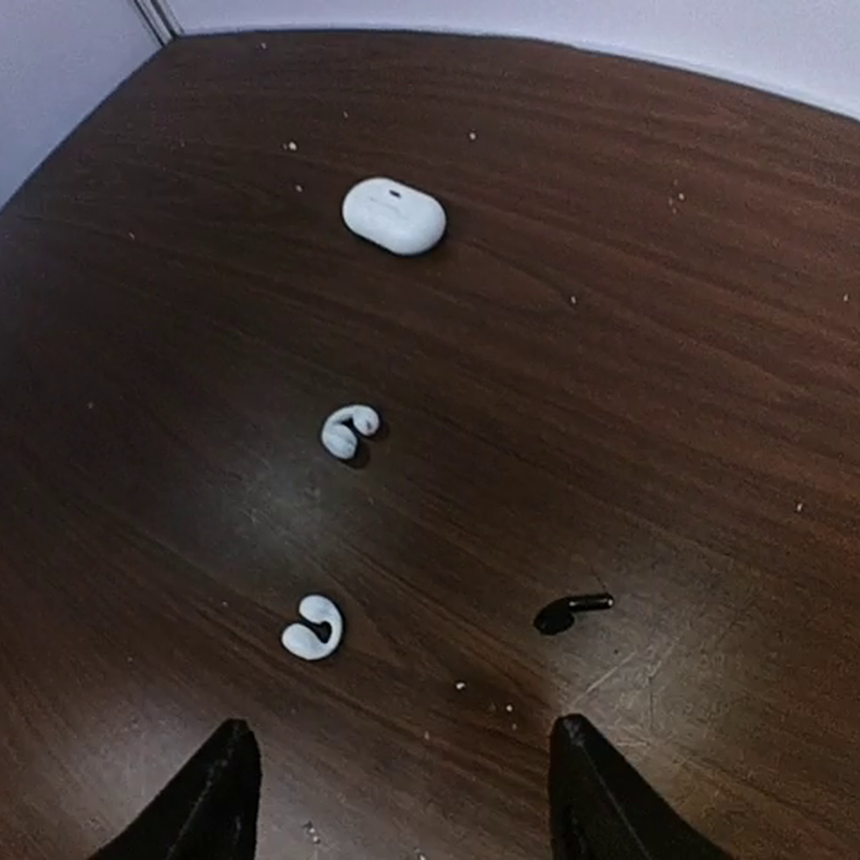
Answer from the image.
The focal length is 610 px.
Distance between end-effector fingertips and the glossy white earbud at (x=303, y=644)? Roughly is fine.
approximately 16 centimeters

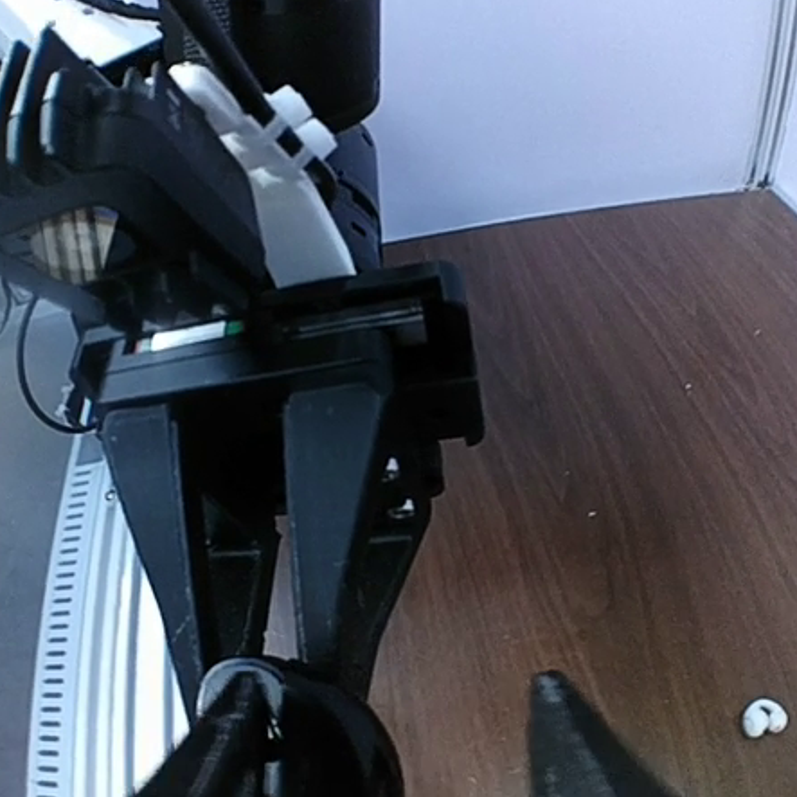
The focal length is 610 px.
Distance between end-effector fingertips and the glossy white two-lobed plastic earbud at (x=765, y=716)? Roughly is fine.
approximately 33 centimeters

